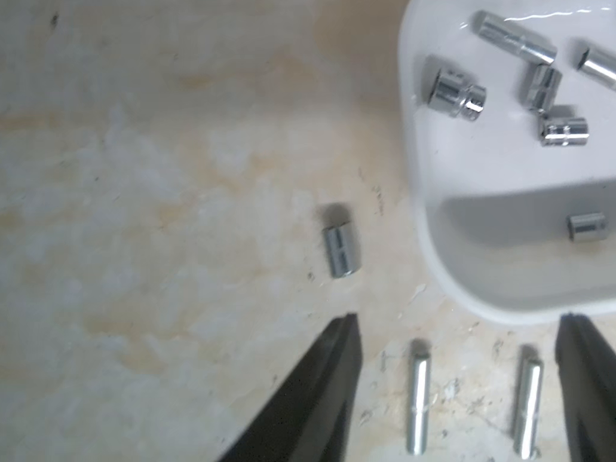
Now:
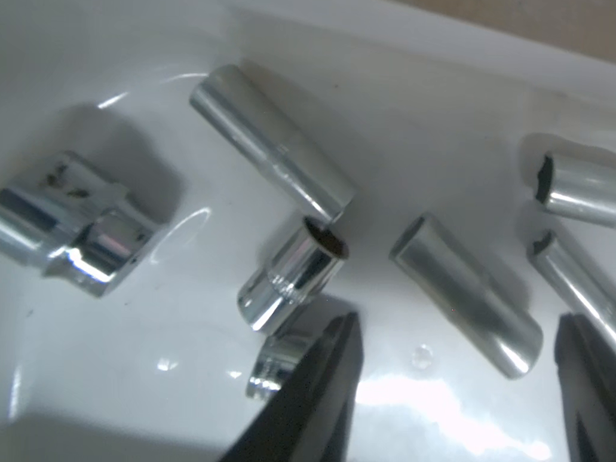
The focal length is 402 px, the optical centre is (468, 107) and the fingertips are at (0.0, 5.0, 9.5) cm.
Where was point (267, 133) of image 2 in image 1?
[514, 33]
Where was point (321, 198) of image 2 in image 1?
[545, 52]
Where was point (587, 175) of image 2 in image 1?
out of view
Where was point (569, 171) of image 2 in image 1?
out of view
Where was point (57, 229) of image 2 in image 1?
[460, 91]
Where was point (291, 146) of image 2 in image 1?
[525, 35]
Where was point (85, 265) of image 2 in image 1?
[472, 105]
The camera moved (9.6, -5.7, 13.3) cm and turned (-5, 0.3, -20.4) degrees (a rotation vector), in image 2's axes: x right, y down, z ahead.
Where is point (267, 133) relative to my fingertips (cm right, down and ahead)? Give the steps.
Match in image 1: (514, 33)
Lens distortion: small
Corrected for the turn = (514, 33) rotated by (5, -0.3, 20.4) degrees = (542, 18)
Disparity in x = 542 - 267 = 275 px
Pixels from centre = 542 - 468 = 74 px
Depth = (focal length · move right - pixels from centre · move ahead) / disparity = (402 · 9.6 - 74 · 13.3) / 275 = (3859.2 - 984.2) / 275 = 2875 / 275 = 10.5 cm
Right of the camera = (x - centre x) · depth / focal length = (267 - 468) · 10.5 / 402 = -5.2 cm
Down from the camera = (y - centre y) · depth / focal length = (133 - 107) · 10.5 / 402 = 0.7 cm
Offset = (right, down, depth) - fingertips = (-5.2, 0.7, 10.5) - (0.0, 5.0, 9.5) = (-5.2, -4.3, 1.0) cm
Would the fingertips close on that exact spot? no
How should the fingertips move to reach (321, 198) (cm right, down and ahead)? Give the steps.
Match in image 1: (545, 52)
Lens distortion: small
Corrected for the turn = (545, 52) rotated by (5, -0.3, 20.4) degrees = (565, 47)
Disparity in x = 565 - 321 = 244 px
Pixels from centre = 565 - 468 = 97 px
Depth = (focal length · move right - pixels from centre · move ahead) / disparity = (402 · 9.6 - 97 · 13.3) / 244 = (3859.2 - 1290.1) / 244 = 2569.1 / 244 = 10.5 cm
Right of the camera ≈ -3.8 cm
Down from the camera ≈ 2.2 cm
Offset = (right, down, depth) - fingertips = (-3.8, 2.2, 10.5) - (0.0, 5.0, 9.5) = (-3.8, -2.8, 1.0) cm
Would the fingertips close on that exact spot? no
